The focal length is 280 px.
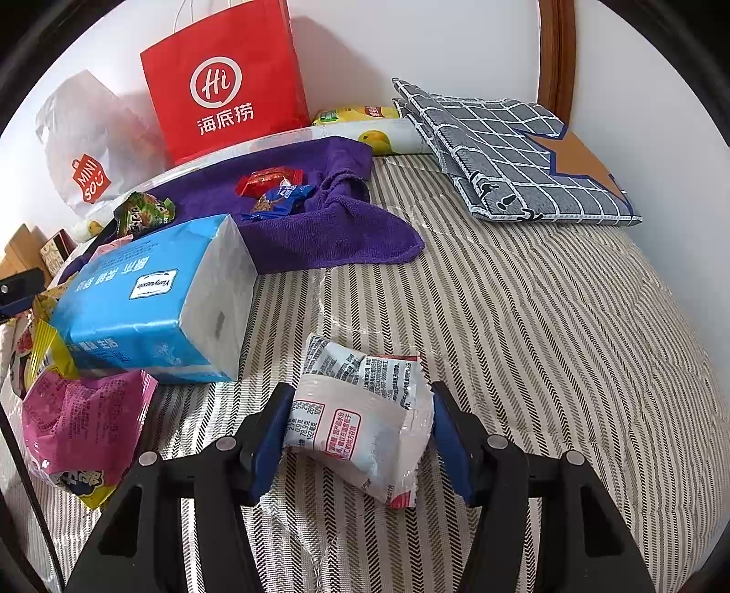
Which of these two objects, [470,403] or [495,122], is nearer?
[470,403]

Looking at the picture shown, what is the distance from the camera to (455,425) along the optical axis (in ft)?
0.27

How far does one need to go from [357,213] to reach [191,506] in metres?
0.19

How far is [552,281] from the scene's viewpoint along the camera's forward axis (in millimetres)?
161

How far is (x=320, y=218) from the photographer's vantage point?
6.30 inches

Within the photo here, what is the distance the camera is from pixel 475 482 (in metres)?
0.06

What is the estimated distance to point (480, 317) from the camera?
14.7cm

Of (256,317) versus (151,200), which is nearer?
(256,317)

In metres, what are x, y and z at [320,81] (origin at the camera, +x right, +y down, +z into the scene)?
(-0.067, -0.398, 0.346)

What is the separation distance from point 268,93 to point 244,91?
36 millimetres

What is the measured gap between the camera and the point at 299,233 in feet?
0.54

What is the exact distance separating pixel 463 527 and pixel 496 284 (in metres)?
0.14

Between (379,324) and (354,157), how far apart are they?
212mm

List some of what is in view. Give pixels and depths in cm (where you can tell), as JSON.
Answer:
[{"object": "grey checked cloth", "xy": [511, 155], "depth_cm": 23.8}, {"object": "white snack packet", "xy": [361, 415], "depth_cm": 10.1}, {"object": "magenta bag", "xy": [82, 420]}]

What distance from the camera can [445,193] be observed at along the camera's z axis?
0.24m

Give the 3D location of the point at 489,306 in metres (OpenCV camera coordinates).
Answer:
(0.075, -0.007, 0.152)

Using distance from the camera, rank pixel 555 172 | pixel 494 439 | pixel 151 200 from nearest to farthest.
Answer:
pixel 494 439
pixel 555 172
pixel 151 200

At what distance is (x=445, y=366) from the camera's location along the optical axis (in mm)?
131
